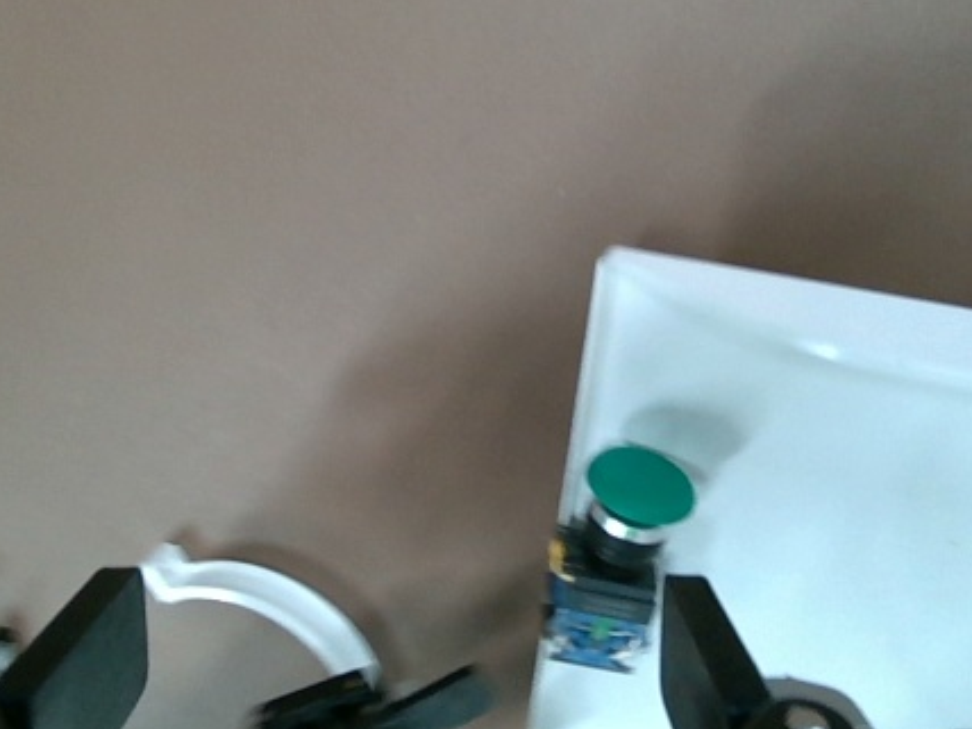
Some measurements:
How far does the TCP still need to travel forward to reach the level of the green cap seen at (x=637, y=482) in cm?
13.4 centimeters
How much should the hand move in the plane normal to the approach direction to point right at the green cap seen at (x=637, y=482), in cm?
6.9 centimeters to the right, then 2.7 centimeters down
